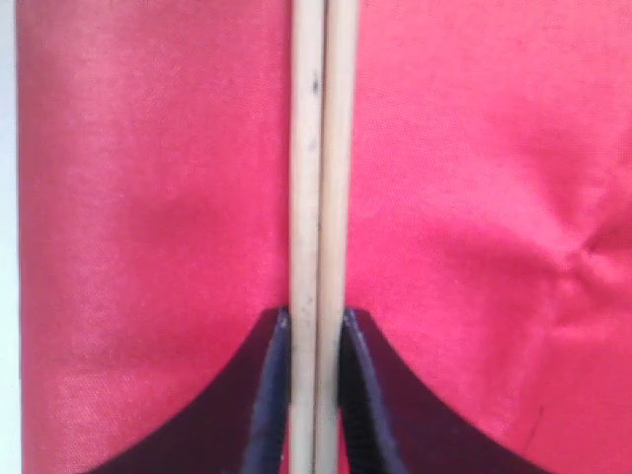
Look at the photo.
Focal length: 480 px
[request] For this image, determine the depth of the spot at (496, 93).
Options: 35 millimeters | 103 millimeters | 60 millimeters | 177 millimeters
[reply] 103 millimeters
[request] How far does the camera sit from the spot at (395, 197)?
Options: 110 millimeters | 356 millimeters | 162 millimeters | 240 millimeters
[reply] 110 millimeters
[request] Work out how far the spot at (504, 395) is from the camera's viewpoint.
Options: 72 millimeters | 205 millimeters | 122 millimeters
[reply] 122 millimeters
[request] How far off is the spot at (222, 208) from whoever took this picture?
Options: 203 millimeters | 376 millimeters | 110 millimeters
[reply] 110 millimeters
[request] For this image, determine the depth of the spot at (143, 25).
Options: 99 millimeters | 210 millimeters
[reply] 99 millimeters
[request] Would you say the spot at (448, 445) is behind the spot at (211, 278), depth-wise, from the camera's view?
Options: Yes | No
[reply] No
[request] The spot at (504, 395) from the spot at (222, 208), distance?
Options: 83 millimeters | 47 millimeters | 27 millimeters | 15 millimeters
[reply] 83 millimeters
